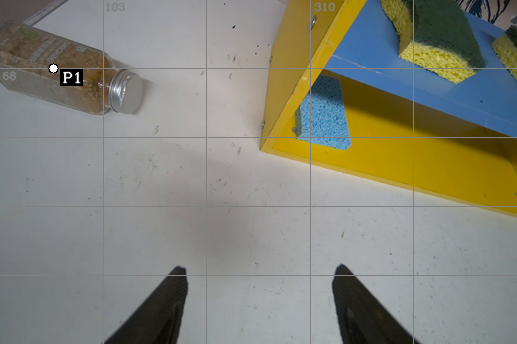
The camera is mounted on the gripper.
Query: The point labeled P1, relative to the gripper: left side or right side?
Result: left
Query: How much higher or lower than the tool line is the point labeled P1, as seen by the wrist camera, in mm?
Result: 72 mm up
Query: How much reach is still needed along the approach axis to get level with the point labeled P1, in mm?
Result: 138 mm
